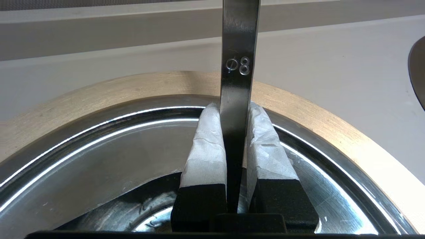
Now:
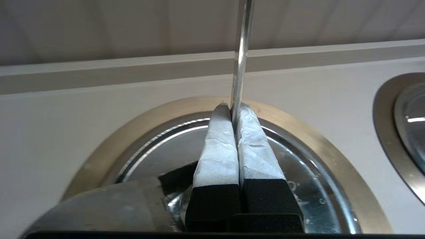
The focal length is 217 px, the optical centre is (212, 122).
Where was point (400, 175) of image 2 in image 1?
out of view
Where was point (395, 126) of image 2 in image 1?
out of view
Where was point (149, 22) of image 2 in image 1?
out of view
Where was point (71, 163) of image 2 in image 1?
out of view
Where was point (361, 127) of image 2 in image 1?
[394, 103]
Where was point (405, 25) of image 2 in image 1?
out of view
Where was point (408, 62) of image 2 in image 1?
out of view
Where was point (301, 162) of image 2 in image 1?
[319, 167]
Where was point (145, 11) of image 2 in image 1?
out of view
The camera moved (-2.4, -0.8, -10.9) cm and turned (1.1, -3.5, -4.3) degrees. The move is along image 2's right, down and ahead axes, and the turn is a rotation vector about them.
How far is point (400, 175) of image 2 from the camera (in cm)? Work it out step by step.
Match in image 1: out of view, so can't triangulate
Estimated depth ~ 25.1 cm
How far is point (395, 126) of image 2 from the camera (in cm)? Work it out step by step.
Match in image 1: out of view, so can't triangulate
Estimated depth ~ 29.6 cm
